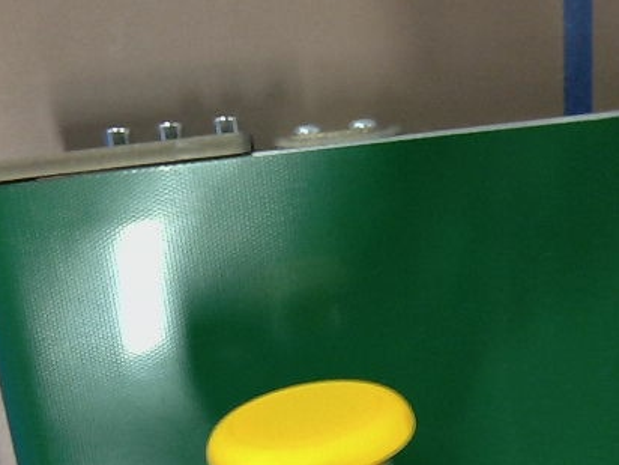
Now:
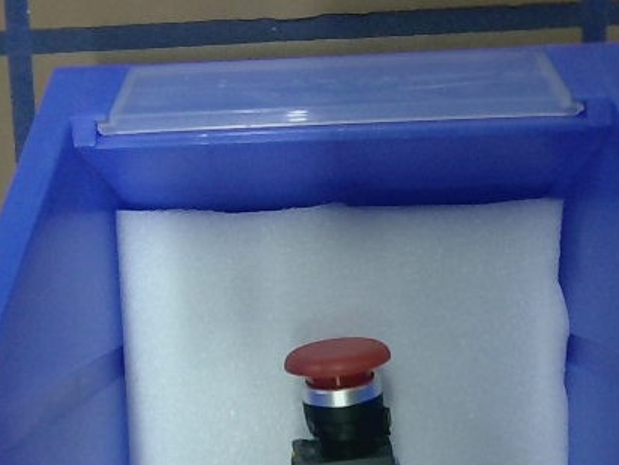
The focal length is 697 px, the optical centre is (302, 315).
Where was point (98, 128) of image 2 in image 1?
out of view
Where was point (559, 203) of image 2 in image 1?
out of view
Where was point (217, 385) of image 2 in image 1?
out of view
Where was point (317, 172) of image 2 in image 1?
out of view
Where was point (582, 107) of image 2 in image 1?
out of view
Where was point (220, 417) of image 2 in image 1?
out of view
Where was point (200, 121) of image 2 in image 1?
out of view
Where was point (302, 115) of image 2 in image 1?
out of view
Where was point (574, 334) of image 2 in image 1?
out of view
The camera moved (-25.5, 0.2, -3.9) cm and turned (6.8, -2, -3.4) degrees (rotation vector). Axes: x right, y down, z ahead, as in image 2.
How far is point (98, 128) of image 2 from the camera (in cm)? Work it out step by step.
Same point in image 1: out of view, so can't triangulate
Depth: about 22.7 cm
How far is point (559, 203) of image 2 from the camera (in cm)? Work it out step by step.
Same point in image 1: out of view, so can't triangulate
Depth: about 26.0 cm
